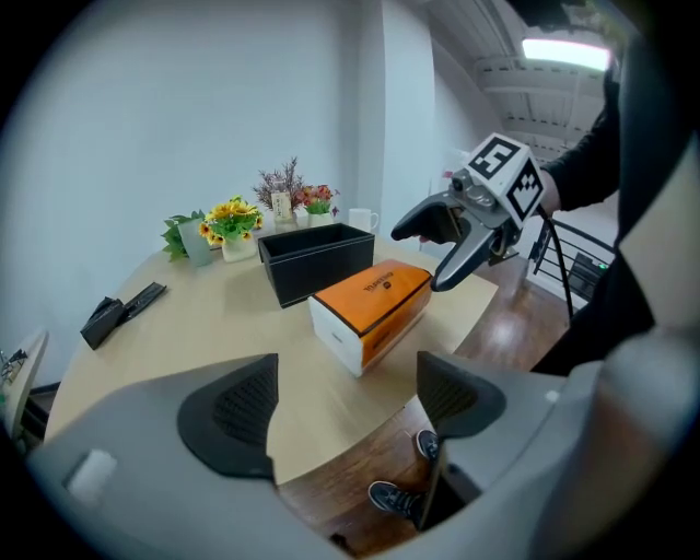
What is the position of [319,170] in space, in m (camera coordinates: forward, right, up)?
(0.917, -0.175, 0.668)

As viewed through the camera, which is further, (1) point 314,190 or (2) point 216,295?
(1) point 314,190

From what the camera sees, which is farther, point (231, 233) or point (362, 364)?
point (231, 233)

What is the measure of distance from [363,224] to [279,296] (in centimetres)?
45.4

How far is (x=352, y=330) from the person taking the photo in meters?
0.149

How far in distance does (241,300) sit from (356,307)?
0.251 metres

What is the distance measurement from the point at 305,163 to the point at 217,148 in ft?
1.638

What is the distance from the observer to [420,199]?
1.132 meters

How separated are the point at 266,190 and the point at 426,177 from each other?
112.1cm

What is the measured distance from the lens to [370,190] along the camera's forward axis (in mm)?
1007

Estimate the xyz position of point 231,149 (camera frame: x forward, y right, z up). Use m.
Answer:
(0.613, -0.600, 0.658)

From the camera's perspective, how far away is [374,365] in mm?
186

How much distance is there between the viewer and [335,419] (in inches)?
5.22

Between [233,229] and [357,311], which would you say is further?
[233,229]

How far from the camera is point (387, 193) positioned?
0.956 m

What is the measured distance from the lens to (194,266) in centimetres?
41.0

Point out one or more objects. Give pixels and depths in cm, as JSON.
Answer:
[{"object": "pack", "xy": [372, 306], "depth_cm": 17.2}]

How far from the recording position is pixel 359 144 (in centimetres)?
93.2
